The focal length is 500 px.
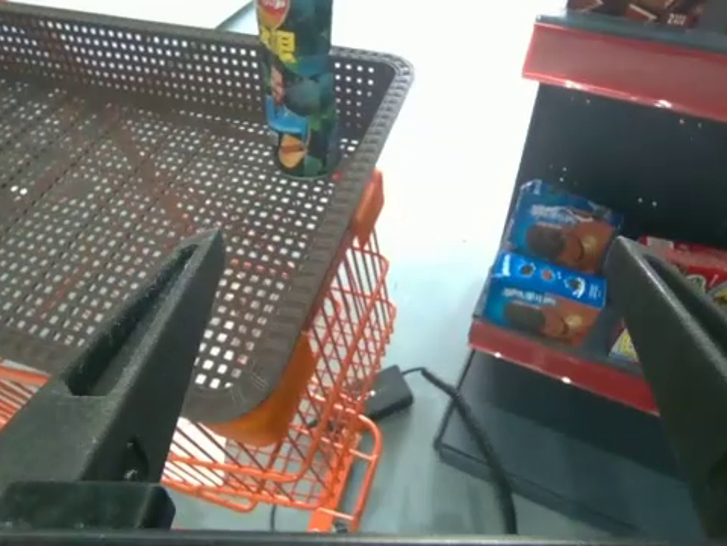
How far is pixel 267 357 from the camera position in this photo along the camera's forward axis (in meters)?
0.277

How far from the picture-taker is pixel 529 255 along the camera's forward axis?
78.0 centimetres

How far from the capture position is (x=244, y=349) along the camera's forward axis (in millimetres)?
358

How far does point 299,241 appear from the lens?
416 millimetres

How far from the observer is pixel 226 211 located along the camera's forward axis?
43.9cm
